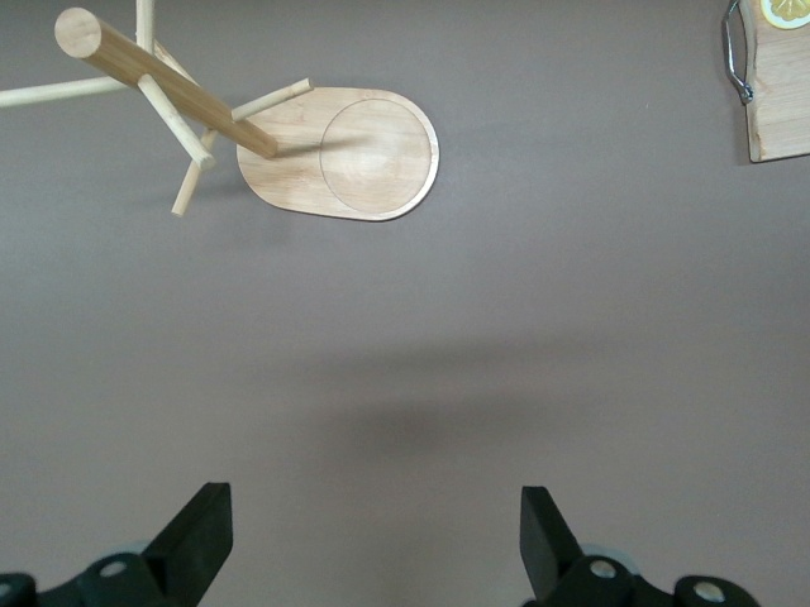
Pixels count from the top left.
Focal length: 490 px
fingers to the post near (x=85, y=37) forward along the tool axis: 9.8 centimeters
TCP centering move for the post near (x=85, y=37): left by 15.3 centimeters, then up by 19.1 centimeters
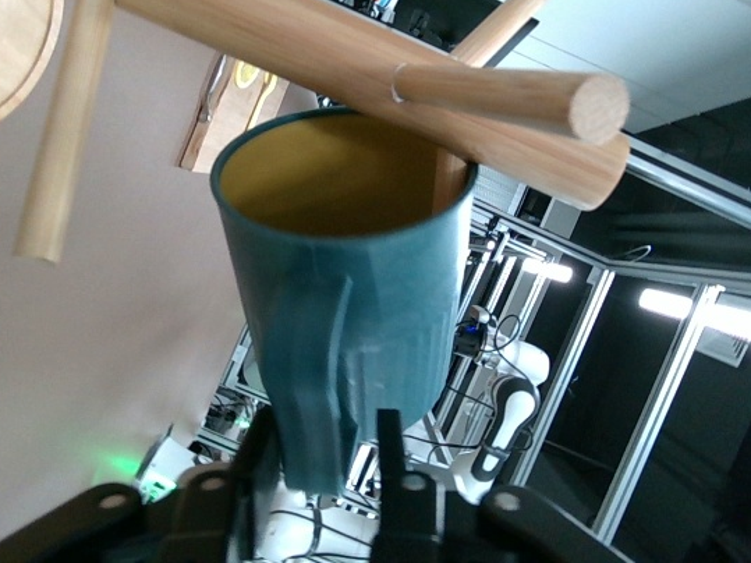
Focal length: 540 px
TCP centering move for the cup near (x=347, y=262): right by 0.7 centimeters, then up by 6.0 centimeters
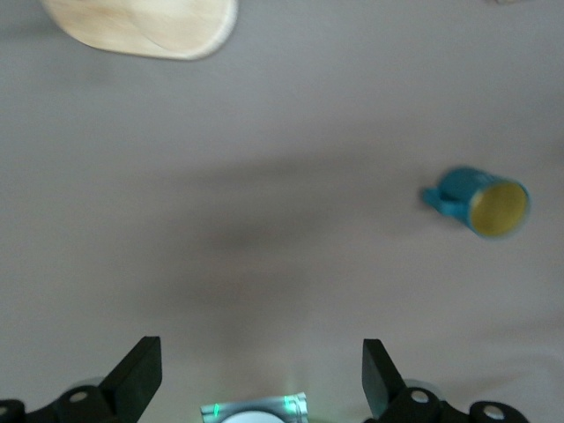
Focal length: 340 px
TCP centering move for the cutting board near (x=185, y=30): left by 10.9 centimeters, then up by 26.1 centimeters
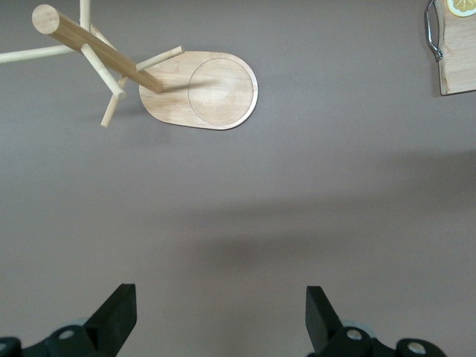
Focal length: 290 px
TCP centering move for the post near (x=50, y=21): left by 15.3 centimeters, then up by 19.2 centimeters
